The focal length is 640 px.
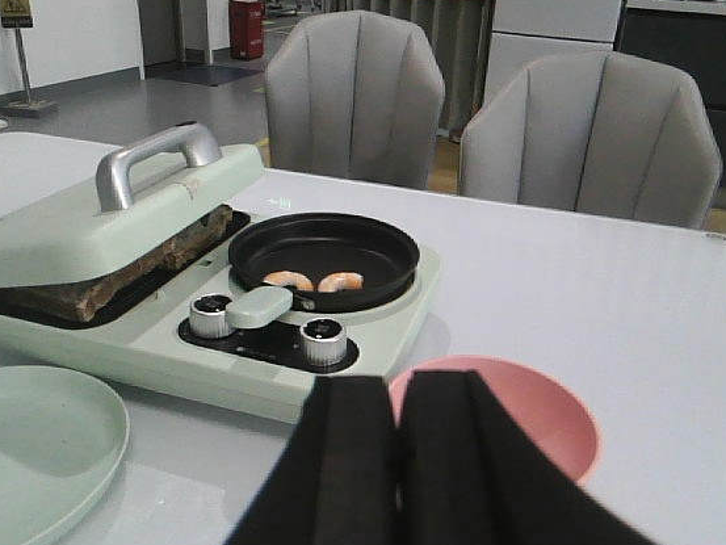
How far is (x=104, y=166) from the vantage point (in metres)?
0.47

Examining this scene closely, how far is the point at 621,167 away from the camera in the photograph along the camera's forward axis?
1252 millimetres

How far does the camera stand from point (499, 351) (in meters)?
0.57

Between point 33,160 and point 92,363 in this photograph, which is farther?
point 33,160

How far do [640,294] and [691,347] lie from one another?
9.8 cm

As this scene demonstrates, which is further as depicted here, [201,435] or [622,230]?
[622,230]

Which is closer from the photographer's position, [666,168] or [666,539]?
[666,539]

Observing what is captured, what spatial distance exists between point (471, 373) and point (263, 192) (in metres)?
0.82

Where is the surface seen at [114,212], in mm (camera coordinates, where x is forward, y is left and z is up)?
(463, 175, 43)

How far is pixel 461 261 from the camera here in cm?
73.3

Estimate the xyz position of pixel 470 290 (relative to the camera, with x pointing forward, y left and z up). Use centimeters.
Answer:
(67.2, -11.2, -1.9)

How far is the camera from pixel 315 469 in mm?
86

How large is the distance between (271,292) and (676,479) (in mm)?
305

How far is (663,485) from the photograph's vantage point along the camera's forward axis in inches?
17.26

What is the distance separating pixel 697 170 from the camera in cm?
112.7

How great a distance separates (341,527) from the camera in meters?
0.08

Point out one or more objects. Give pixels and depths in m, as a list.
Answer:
- shrimp (339, 281): 0.537 m

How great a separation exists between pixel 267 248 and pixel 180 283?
3.61 inches
